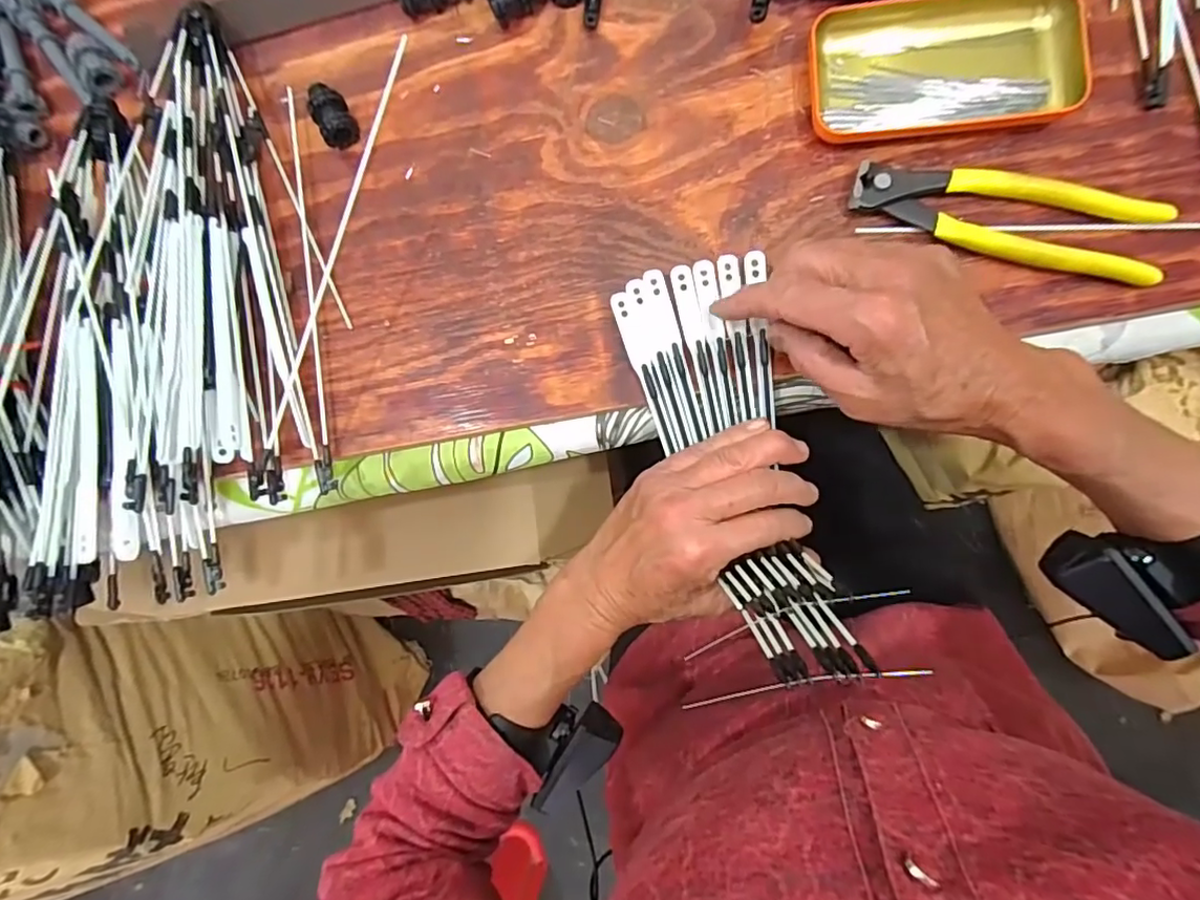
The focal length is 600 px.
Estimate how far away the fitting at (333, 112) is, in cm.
38.7
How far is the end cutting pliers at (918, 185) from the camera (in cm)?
33.6
